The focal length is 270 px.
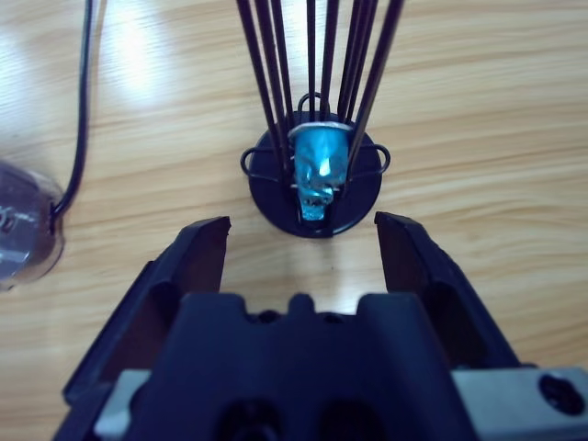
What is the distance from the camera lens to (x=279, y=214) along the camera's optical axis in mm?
220

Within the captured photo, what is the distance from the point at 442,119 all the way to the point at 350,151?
0.508 ft

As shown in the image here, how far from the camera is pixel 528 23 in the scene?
257mm

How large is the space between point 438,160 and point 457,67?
0.315 ft

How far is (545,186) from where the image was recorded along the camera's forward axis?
226 millimetres

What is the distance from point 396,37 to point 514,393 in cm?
30.5

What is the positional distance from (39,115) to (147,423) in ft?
1.112

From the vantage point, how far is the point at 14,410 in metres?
0.202

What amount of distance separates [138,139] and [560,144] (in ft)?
1.227

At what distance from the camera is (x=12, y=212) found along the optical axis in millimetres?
186

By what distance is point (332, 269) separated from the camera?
0.218m

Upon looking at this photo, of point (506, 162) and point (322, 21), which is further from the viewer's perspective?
point (322, 21)

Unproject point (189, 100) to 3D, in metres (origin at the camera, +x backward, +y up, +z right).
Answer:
(-0.250, 0.122, -0.103)

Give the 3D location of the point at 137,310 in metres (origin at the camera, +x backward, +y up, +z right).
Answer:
(-0.074, -0.021, -0.045)

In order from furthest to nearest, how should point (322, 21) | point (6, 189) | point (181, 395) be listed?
1. point (322, 21)
2. point (6, 189)
3. point (181, 395)

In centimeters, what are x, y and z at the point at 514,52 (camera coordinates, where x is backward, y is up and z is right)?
(-25.1, 17.0, 20.2)

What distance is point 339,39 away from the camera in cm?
26.0

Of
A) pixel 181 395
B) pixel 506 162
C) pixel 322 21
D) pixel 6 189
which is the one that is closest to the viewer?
pixel 181 395

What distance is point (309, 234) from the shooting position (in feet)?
0.710

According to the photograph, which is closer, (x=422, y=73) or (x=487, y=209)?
(x=487, y=209)

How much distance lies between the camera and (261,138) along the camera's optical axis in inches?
9.23

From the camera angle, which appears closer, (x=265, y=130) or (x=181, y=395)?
(x=181, y=395)

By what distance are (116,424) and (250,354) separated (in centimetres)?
2.7
